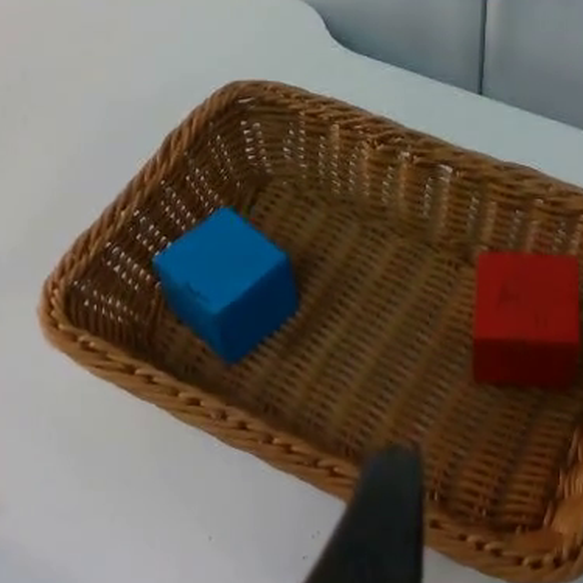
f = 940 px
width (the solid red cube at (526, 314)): 4.9 cm
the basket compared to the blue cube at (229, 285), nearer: the blue cube
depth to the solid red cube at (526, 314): 44.3 cm
